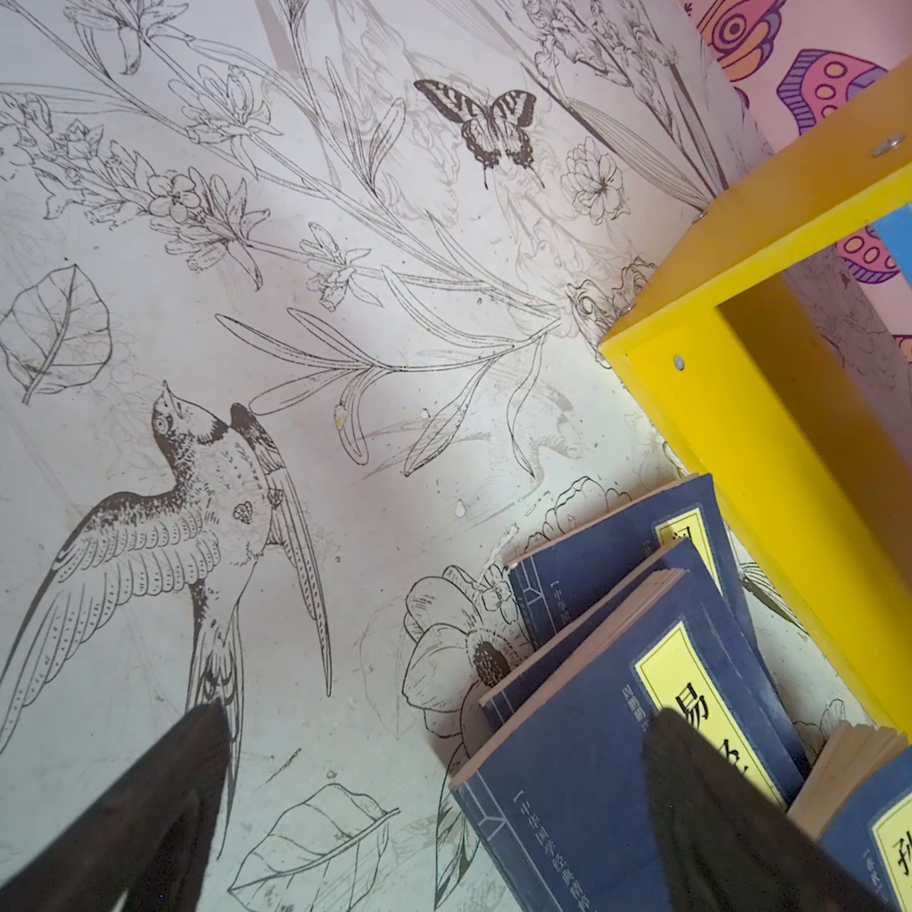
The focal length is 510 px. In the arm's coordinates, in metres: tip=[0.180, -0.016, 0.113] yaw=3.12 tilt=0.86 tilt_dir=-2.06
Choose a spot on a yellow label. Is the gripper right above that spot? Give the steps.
Yellow label: at (672, 672)
Going straight down, the gripper lands at: (287, 672)
Gap right in the image ≈ 0.156 m
Gap up in the image ≈ -0.007 m
Image right, in the arm's axes = (cos(yaw), sin(yaw)) = (cos(3.12), sin(3.12)) = (-1.000, 0.022)
Image up, in the arm's axes = (-sin(yaw), cos(yaw)) = (-0.022, -1.000)
Move = gap right · image right + gap up · image up = 0.156 · (-1.000, 0.022) + (-0.007) · (-0.022, -1.000) = (-0.156, 0.010) m
Target = tip + move = (0.180, -0.016) + (-0.156, 0.010) = (0.024, -0.006) m
Length of the move = √((-0.156)² + 0.010²) = 0.156 m
Lined up (within 0.02 m)? 0.156 ≥ 0.02, so no
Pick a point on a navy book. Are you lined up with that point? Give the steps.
Navy book: at (550, 786)
Going straight down, the gripper lands at: (287, 672)
Gap right in the image ≈ 0.095 m
Gap up in the image ≈ -0.041 m
Image right, in the arm's axes = (cos(yaw), sin(yaw)) = (cos(3.12), sin(3.12)) = (-1.000, 0.022)
Image up, in the arm's axes = (-sin(yaw), cos(yaw)) = (-0.022, -1.000)
Move = gap right · image right + gap up · image up = 0.095 · (-1.000, 0.022) + (-0.041) · (-0.022, -1.000) = (-0.094, 0.043) m
Target = tip + move = (0.180, -0.016) + (-0.094, 0.043) = (0.086, 0.027) m
Length of the move = √((-0.094)² + 0.043²) = 0.103 m
Lined up (within 0.02 m)? 0.103 ≥ 0.02, so no
